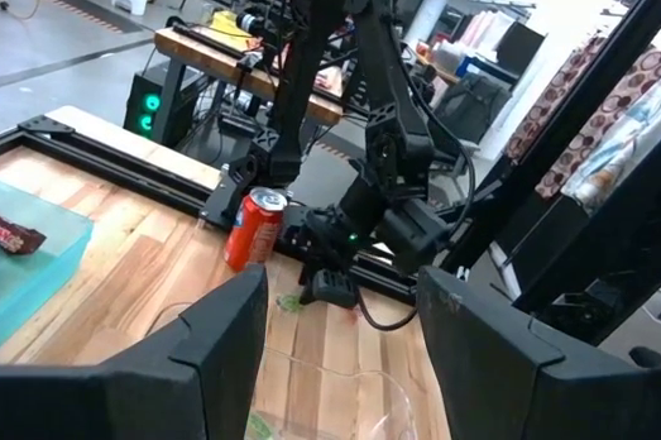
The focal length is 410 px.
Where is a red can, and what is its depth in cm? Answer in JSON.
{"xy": [258, 223], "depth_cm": 57.0}
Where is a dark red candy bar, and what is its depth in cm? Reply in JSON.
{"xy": [19, 239], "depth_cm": 47.0}
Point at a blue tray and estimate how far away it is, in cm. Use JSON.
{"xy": [5, 280], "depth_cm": 44.5}
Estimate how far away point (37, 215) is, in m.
0.489
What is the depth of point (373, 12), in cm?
47.5
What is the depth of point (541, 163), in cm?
58.1
